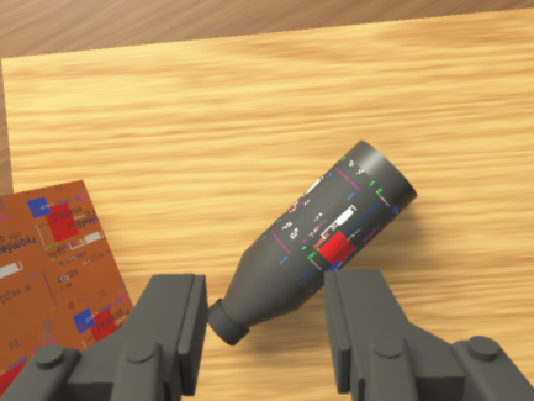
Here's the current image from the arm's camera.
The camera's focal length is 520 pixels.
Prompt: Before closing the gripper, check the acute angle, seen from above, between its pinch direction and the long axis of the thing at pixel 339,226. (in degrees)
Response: 42 degrees

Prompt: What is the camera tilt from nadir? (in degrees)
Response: 4 degrees

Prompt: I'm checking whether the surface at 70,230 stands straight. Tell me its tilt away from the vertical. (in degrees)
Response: 16 degrees

